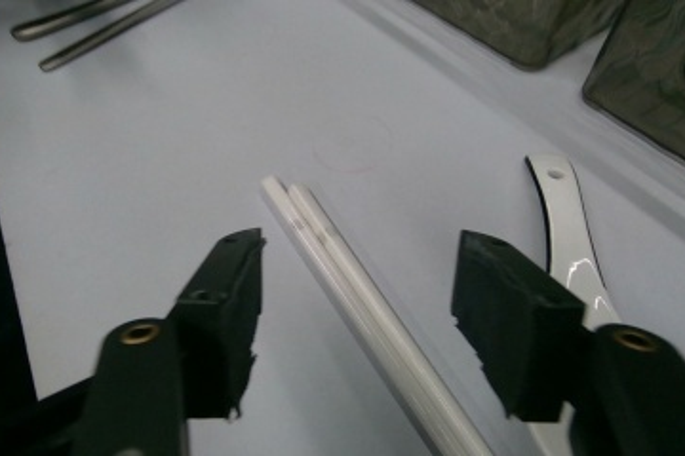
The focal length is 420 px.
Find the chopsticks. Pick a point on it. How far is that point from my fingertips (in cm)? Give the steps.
Where the fingertips would meet: pixel (350, 252), depth: about 11.2 cm
Chopsticks: pixel (362, 293), depth: about 16.0 cm
Forward = object depth - fingertip depth = 16.0 - 11.2 = 4.8 cm
Right of the fingertips: about 0.9 cm
Down from the fingertips: about 1.9 cm
Straight-line distance = sqrt(forward^2 + right^2 + down^2) = sqrt(4.8^2 + 0.9^2 + 1.9^2) = 5.2 cm
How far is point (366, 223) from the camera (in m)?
0.178
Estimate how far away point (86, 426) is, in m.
0.051
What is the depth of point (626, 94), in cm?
17.8
